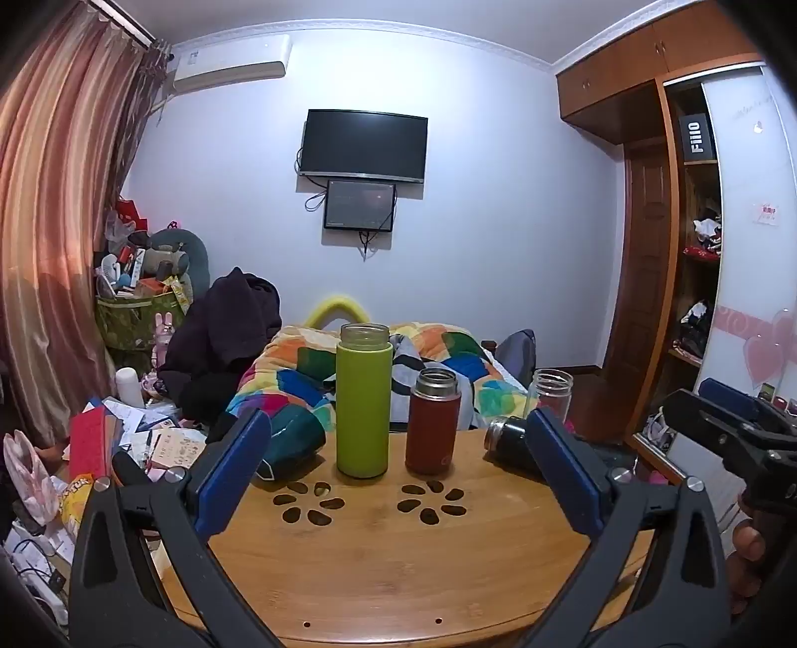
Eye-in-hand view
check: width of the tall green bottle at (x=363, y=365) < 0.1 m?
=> Yep.
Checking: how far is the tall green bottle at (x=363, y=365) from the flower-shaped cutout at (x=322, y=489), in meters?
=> 0.154 m.
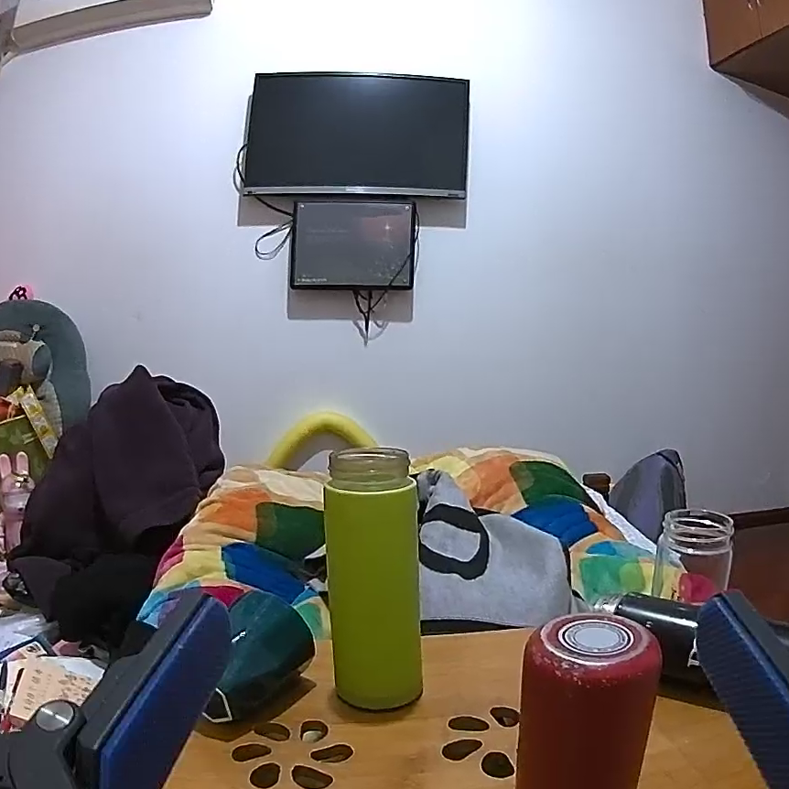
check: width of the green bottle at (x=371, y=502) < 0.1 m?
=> Yep.
